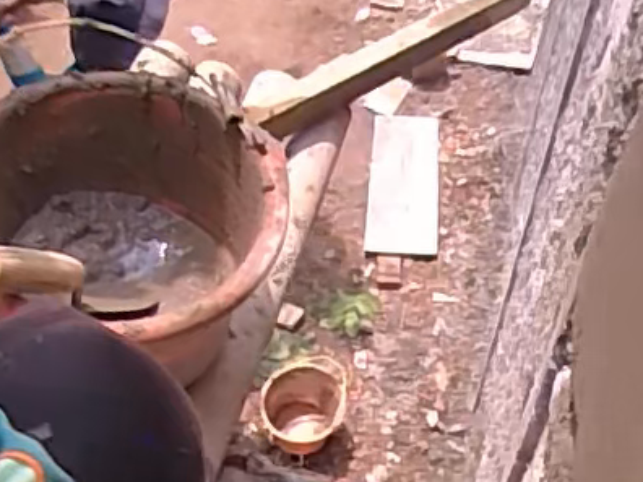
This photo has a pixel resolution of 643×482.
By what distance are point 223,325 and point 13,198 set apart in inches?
9.01

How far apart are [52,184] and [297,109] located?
1.136ft

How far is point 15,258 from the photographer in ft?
2.112

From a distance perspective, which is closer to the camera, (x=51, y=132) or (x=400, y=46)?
(x=51, y=132)

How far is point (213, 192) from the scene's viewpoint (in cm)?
85.7

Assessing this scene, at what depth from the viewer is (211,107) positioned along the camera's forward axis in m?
0.830

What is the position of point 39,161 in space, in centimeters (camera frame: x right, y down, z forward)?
(-26.1, -7.4, 85.5)

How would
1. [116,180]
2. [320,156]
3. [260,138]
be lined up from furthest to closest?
[320,156] > [116,180] > [260,138]

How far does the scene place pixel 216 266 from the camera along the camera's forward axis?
864mm

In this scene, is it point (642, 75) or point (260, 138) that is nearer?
point (260, 138)

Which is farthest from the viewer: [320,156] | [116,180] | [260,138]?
[320,156]

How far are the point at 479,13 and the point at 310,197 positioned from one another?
1.307ft

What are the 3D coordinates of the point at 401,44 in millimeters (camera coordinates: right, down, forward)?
(101, -247, 1160)

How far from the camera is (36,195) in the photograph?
864 millimetres

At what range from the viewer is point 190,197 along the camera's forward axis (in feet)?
2.843

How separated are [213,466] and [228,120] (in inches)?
12.31

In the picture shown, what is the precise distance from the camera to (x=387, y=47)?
1149 millimetres

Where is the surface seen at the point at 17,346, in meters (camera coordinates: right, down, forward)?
(-0.131, 0.045, 0.394)

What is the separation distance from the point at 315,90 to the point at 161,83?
0.962 ft

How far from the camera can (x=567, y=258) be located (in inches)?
64.28

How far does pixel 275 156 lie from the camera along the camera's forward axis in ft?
2.545

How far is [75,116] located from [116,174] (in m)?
0.065
